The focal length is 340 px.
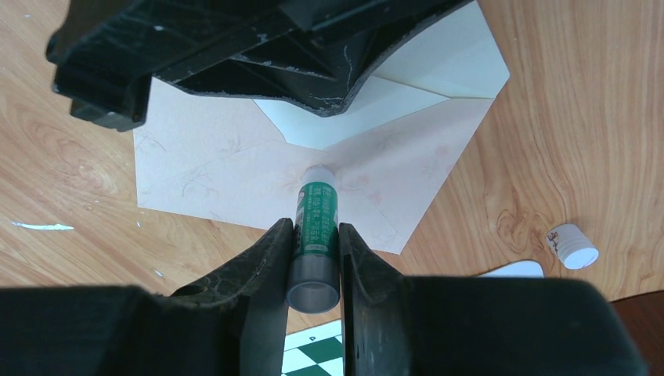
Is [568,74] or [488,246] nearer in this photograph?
[568,74]

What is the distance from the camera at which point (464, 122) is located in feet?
0.54

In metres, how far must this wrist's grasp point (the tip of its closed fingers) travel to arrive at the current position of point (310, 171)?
0.04

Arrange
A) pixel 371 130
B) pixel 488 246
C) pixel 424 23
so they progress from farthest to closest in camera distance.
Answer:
pixel 488 246
pixel 371 130
pixel 424 23

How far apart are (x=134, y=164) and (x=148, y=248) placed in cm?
6.6

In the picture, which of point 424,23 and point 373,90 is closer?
point 424,23

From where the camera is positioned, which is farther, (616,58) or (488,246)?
(488,246)

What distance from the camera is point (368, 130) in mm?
165

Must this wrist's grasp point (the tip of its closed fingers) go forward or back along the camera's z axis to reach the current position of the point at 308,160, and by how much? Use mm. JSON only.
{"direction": "forward", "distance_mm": 26}

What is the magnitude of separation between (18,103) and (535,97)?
24.0 cm

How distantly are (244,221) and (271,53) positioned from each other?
0.425ft

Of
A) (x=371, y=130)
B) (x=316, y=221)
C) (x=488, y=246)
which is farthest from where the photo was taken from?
(x=488, y=246)

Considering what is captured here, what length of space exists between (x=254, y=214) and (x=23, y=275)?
171 mm

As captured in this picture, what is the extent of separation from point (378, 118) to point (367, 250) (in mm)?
78

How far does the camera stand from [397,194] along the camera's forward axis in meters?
0.19

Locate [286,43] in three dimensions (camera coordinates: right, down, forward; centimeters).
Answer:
(-1.2, -4.0, 9.4)

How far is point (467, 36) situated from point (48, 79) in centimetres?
18.1

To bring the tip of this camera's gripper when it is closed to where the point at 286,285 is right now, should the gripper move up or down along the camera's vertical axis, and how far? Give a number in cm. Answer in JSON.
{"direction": "down", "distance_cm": 1.8}

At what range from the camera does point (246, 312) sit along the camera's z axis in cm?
6.9

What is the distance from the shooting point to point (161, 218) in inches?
7.77

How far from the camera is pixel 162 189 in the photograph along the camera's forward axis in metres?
0.18

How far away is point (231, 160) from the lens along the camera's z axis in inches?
6.85

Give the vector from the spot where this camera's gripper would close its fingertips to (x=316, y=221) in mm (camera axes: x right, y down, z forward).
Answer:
(1, -3, -9)

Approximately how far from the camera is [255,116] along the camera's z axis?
15.9 centimetres

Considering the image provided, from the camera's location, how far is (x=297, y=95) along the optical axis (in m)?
0.13

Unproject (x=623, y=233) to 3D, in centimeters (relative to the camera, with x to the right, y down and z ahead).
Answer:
(19.3, 3.1, 21.8)

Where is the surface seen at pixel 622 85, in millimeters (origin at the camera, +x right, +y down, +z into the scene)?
(137, -47, 155)
